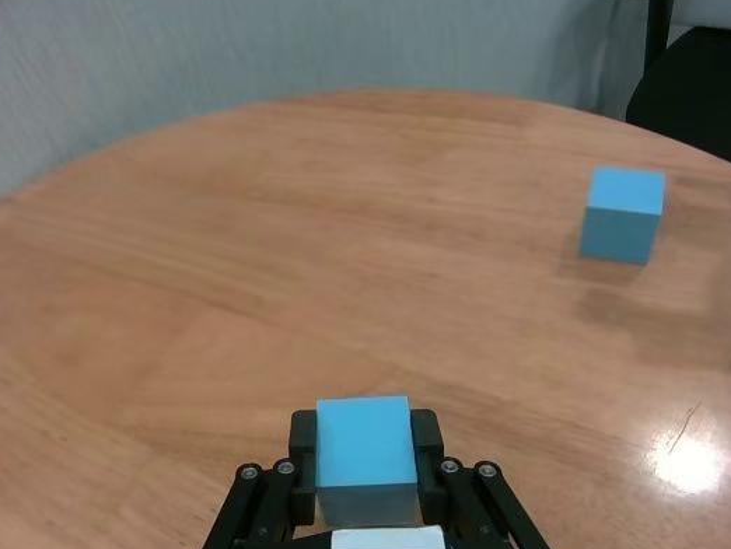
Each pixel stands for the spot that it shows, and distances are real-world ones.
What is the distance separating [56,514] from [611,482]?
0.21 m

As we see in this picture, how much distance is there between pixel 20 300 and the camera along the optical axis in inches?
11.98

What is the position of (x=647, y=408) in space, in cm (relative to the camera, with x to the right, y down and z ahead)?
(10.5, 5.0, 21.0)

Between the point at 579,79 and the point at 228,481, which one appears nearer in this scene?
the point at 228,481

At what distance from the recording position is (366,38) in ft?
2.06

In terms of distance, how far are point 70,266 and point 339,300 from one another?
0.17 meters

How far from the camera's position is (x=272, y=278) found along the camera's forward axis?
0.944 ft

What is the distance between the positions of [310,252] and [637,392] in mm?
167

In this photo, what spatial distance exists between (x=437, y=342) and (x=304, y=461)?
106mm

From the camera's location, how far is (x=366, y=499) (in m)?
0.16

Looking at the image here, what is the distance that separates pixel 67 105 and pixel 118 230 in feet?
0.47

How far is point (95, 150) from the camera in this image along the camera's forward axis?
438mm

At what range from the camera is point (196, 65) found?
47.8cm

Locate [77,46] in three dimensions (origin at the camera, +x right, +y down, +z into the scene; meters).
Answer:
(-0.215, -0.171, 0.397)

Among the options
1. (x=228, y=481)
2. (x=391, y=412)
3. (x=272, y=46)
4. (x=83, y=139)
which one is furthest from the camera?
(x=272, y=46)

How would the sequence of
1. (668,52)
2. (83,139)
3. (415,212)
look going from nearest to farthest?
(415,212) → (83,139) → (668,52)

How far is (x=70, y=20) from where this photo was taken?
386 millimetres

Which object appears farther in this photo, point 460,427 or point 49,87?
point 49,87

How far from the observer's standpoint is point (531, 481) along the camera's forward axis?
0.642 feet

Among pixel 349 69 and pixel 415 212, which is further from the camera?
pixel 349 69

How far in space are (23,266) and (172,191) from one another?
4.10 inches

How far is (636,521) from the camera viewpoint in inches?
7.17

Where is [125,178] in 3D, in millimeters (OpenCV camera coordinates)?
(-172, -69, 383)
